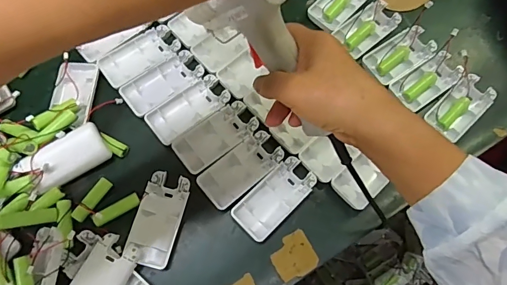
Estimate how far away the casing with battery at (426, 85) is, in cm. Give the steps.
Endpoints: (404, 105), (460, 65)
True size ≈ 8.4 cm
Size in the image = √((460 - 404)² + (105 - 65)²) = 69 px
Focal length ≈ 400 px
Distance from the camera = focal length × true size / size in the image = 400 × 8.4 / 69 = 48.7 cm
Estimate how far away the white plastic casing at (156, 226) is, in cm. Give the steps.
Endpoints: (180, 175), (149, 267)
True size ≈ 10.2 cm
Size in the image = √((180 - 149)² + (267 - 175)²) = 97 px
Distance from the camera = focal length × true size / size in the image = 400 × 10.2 / 97 = 42.1 cm
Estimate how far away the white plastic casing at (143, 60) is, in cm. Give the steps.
Endpoints: (107, 80), (177, 40)
True size ≈ 9.9 cm
Size in the image = √((177 - 107)² + (80 - 40)²) = 81 px
Distance from the camera = focal length × true size / size in the image = 400 × 9.9 / 81 = 48.9 cm
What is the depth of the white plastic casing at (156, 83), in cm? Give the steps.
Endpoints: (131, 109), (200, 64)
True size ≈ 9.8 cm
Size in the image = √((200 - 131)² + (109 - 64)²) = 82 px
Distance from the camera = focal length × true size / size in the image = 400 × 9.8 / 82 = 47.8 cm
